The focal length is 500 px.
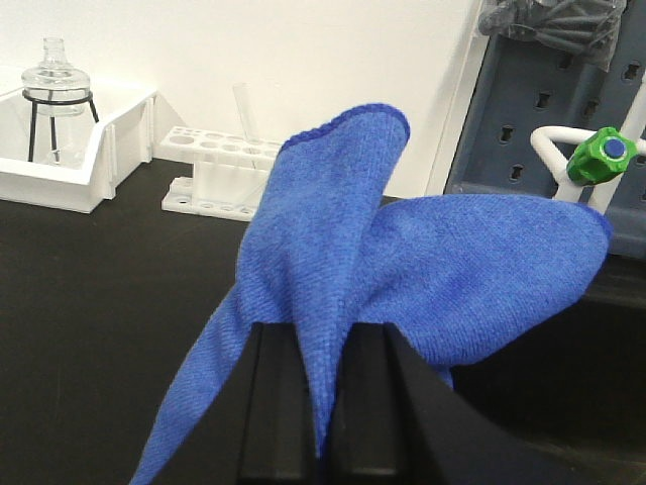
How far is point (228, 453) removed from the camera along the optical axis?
0.07 metres

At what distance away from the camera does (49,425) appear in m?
0.38

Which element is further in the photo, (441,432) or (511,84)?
(511,84)

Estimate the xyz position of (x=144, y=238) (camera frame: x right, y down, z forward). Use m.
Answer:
(-0.216, 0.016, 0.611)

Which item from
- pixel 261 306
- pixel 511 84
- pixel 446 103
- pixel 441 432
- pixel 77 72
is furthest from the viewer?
pixel 446 103

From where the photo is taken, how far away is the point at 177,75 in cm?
76.0

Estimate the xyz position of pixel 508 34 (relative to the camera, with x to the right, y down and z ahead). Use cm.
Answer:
(22.9, -23.7, 62.5)

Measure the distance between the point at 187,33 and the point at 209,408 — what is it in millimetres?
739

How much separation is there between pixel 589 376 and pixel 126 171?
72.4cm

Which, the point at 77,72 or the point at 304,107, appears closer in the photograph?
the point at 77,72

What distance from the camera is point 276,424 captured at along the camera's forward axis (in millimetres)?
79

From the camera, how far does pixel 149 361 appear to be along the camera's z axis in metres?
0.45

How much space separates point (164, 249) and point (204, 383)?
0.50 meters

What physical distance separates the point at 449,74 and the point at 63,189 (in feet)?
1.80

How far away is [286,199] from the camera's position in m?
0.14

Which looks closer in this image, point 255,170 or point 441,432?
point 441,432

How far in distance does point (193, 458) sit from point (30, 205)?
2.195 feet

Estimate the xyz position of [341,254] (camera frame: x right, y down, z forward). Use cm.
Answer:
(0.4, 0.6, 11.2)

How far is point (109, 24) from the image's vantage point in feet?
2.39

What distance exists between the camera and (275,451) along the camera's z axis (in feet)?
0.24

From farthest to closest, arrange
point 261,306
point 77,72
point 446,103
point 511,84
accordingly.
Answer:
point 446,103 → point 511,84 → point 77,72 → point 261,306

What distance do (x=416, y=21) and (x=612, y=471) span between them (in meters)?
0.72

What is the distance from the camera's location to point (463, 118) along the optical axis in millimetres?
753
